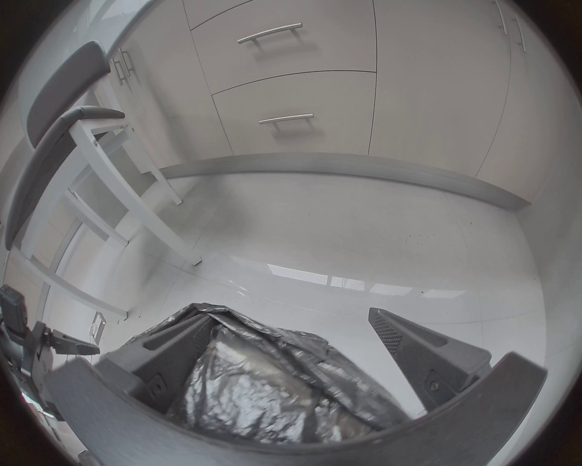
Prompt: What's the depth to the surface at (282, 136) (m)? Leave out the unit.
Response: 0.431

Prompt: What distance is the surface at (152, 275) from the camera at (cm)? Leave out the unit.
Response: 39.4

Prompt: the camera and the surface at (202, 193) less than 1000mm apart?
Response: yes

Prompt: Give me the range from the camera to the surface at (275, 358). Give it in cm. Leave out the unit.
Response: 24.6

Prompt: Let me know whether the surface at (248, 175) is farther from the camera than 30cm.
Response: yes

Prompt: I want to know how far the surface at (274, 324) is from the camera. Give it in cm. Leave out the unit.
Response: 28.6

